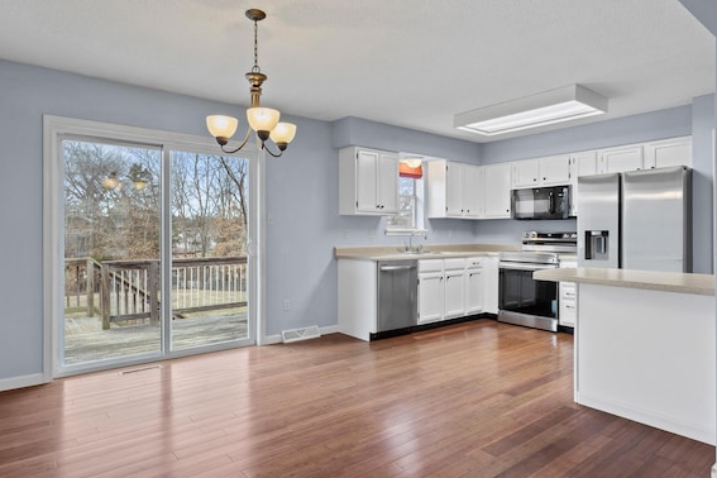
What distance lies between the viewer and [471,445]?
2.59 m

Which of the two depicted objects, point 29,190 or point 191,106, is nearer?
point 29,190

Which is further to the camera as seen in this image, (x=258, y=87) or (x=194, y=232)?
(x=194, y=232)

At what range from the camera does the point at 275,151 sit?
192 inches

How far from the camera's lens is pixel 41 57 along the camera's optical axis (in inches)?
128

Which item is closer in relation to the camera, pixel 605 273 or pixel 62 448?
pixel 62 448

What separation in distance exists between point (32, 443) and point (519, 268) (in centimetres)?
511

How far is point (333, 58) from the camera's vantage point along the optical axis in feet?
11.1

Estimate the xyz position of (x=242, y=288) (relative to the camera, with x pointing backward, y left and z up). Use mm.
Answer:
(-4741, 1215, -519)

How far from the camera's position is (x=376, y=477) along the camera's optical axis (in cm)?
224

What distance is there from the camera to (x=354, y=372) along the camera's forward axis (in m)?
3.88

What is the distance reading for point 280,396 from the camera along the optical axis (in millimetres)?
3303

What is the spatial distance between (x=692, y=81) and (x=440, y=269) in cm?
299

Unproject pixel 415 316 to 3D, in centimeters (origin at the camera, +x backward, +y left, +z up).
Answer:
(-537, -65, -90)

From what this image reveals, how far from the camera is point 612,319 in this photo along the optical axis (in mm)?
3033

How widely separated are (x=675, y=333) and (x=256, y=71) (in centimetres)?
330

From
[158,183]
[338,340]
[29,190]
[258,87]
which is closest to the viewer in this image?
[258,87]

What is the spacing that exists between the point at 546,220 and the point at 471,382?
3.30 meters

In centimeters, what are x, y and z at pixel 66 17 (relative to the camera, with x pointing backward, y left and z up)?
(-264, 173, 132)

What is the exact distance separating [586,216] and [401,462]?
370 centimetres

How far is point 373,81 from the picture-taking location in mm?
3919

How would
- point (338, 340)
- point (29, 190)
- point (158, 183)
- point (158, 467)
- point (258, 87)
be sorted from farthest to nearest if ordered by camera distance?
point (338, 340), point (158, 183), point (29, 190), point (258, 87), point (158, 467)

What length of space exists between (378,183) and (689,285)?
3.34m
